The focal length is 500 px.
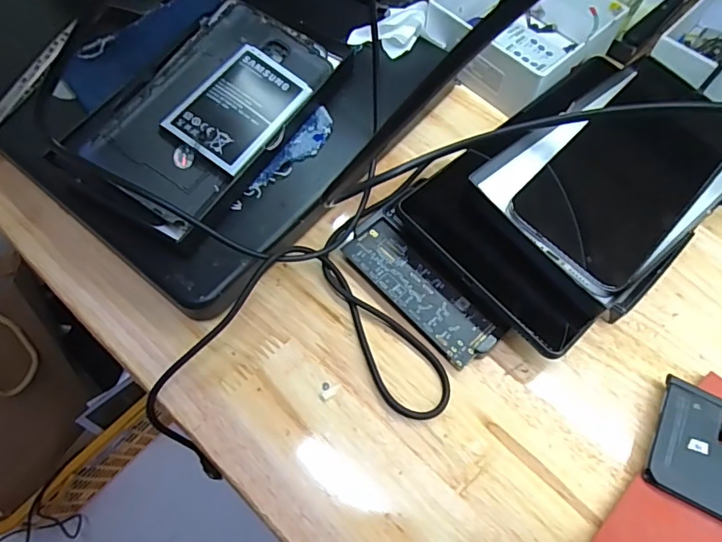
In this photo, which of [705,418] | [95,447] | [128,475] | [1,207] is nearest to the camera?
[705,418]

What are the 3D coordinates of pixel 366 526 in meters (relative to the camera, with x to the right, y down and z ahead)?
(0.003, 0.123, 0.240)

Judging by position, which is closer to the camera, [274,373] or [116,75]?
[274,373]

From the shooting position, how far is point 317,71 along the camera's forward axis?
0.322m

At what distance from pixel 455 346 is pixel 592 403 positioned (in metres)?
0.081

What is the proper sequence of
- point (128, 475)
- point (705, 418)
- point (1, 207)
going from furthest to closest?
point (128, 475) → point (1, 207) → point (705, 418)

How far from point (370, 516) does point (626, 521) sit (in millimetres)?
123

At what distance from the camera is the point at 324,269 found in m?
0.300

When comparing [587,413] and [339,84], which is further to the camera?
[339,84]

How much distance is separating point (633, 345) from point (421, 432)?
0.133 meters

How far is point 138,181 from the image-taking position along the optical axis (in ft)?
0.911

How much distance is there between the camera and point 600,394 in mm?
272

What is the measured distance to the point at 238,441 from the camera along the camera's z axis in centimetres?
25.9

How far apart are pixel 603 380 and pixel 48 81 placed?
1.282 feet

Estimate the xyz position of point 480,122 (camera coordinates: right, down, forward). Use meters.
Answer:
(0.087, -0.107, 0.360)

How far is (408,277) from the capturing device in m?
0.292

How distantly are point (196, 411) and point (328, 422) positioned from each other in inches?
2.77

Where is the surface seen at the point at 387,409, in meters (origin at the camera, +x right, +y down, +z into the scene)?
(0.014, 0.074, 0.266)

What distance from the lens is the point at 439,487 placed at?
0.248 meters

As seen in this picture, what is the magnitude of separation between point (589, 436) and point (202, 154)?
26.2 cm

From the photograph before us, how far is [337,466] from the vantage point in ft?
0.831

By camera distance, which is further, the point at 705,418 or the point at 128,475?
the point at 128,475

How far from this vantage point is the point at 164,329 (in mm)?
287
